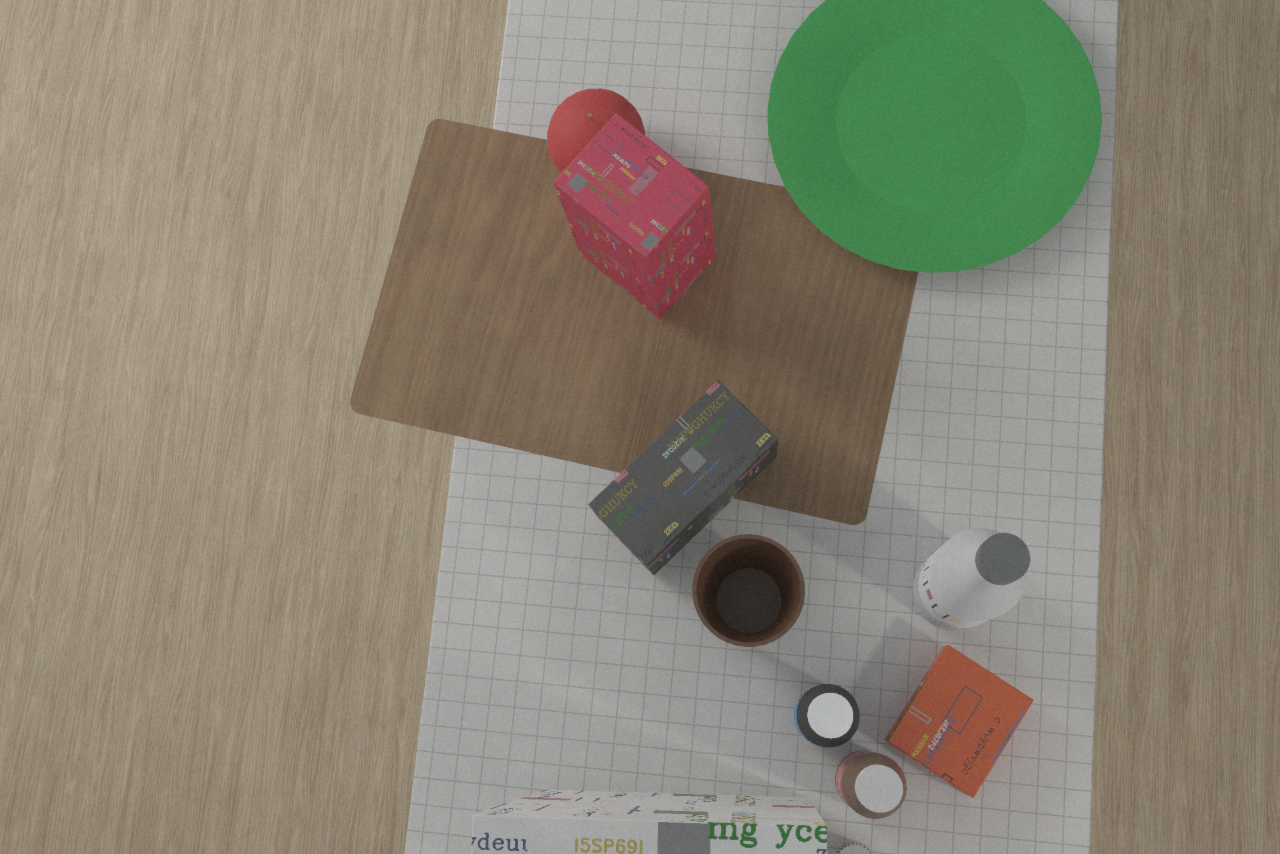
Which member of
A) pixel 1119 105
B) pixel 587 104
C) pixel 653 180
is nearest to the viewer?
pixel 653 180

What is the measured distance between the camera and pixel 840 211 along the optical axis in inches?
44.92

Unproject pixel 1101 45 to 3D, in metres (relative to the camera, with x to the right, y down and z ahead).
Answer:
(0.372, -0.308, 1.165)

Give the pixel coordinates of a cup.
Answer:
(748, 590)

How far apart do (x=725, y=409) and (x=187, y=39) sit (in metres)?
1.18

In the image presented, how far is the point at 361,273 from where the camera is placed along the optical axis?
5.948ft

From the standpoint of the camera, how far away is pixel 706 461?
1047 mm

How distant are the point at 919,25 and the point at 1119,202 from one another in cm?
68.4

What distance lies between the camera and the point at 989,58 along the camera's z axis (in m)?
1.17

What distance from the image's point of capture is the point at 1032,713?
1.07 metres

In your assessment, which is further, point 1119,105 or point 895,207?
point 1119,105

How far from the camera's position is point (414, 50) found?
1.87 meters

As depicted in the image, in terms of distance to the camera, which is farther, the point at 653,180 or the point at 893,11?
the point at 893,11

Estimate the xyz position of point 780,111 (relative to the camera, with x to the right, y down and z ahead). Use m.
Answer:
(0.113, -0.253, 1.158)

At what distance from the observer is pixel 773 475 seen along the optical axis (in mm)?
1116

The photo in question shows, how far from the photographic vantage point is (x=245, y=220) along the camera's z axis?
183.9 centimetres

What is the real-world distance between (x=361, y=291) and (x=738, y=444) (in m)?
0.89

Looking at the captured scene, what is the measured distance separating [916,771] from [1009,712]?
8.3 centimetres

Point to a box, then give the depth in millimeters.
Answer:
[959, 720], 1042 millimeters
